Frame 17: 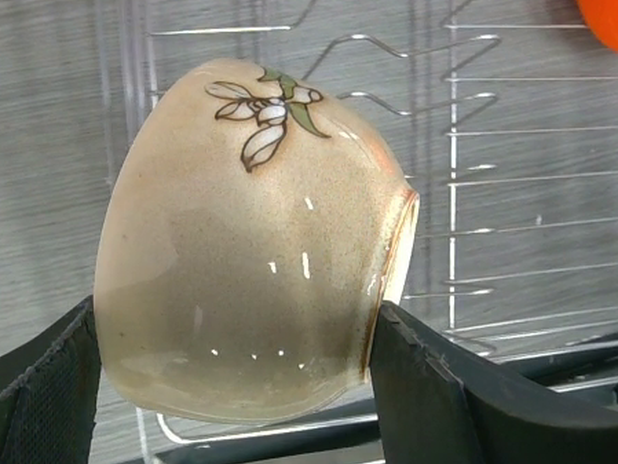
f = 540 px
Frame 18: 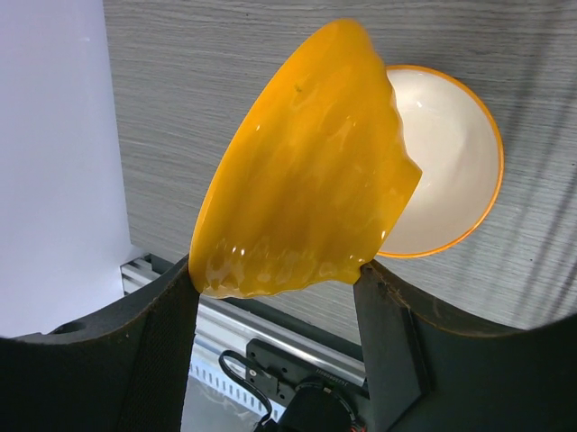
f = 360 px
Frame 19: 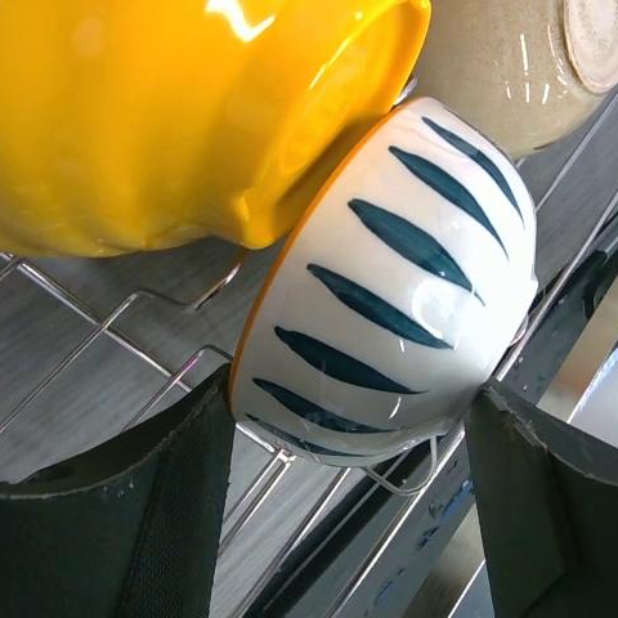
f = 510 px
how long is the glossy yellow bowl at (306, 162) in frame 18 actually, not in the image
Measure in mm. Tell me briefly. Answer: The length of the glossy yellow bowl at (306, 162) in frame 18 is about 98 mm.
